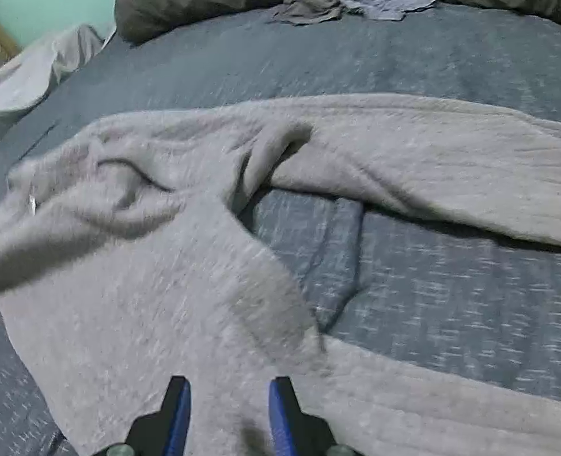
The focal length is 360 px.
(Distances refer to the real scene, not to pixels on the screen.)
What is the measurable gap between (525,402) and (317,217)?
0.20 metres

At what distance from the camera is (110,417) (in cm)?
18.0

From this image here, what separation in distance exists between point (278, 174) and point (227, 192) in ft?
0.16

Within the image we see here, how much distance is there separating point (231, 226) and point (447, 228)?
154 millimetres

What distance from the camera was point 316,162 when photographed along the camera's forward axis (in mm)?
291

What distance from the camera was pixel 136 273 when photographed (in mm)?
250

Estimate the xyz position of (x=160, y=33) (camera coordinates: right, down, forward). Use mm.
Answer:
(-321, -591, 891)

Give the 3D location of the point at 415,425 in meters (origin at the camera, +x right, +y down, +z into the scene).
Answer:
(0.076, 0.099, 0.156)

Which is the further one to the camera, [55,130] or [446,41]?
[55,130]

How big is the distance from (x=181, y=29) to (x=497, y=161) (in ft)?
2.94

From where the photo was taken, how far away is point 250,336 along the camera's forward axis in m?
0.17

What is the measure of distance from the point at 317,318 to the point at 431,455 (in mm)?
109

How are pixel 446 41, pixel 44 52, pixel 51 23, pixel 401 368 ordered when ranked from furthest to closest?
1. pixel 51 23
2. pixel 44 52
3. pixel 446 41
4. pixel 401 368

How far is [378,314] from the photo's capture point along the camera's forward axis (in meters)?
0.22

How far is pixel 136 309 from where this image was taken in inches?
9.04

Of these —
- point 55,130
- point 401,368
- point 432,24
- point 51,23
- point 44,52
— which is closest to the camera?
point 401,368

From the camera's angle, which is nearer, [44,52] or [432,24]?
[432,24]

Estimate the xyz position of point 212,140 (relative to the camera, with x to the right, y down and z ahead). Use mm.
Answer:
(-65, -90, 345)

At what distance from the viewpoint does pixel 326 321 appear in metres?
0.21

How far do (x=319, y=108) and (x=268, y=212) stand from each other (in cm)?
13.3

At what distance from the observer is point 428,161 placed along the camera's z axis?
10.74 inches

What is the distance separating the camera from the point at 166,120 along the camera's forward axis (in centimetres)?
38.6

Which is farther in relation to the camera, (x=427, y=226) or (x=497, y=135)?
(x=497, y=135)
